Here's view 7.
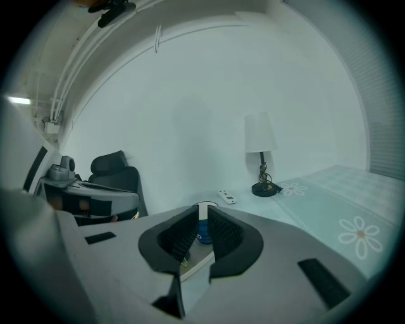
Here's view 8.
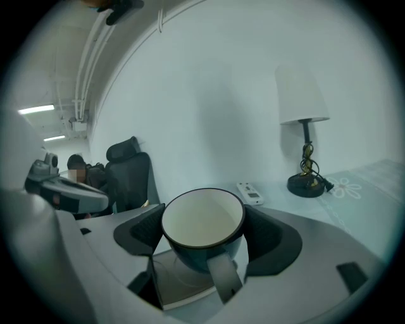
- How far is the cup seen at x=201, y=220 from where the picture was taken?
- about 81 mm
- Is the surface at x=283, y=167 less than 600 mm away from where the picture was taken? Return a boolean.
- true
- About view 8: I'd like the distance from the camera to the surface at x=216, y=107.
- about 365 mm
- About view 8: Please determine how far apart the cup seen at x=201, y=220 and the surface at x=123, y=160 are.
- about 860 mm
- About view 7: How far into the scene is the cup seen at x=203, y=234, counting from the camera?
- about 179 mm
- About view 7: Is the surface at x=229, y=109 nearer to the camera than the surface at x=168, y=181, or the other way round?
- the surface at x=229, y=109
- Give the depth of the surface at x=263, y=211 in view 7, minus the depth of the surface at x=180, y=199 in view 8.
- 193 mm
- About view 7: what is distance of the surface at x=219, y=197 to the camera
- about 463 mm
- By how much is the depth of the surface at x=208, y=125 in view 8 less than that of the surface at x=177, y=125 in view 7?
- 155 mm
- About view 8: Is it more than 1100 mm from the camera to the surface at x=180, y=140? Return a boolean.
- false
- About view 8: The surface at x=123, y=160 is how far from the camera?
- about 644 mm
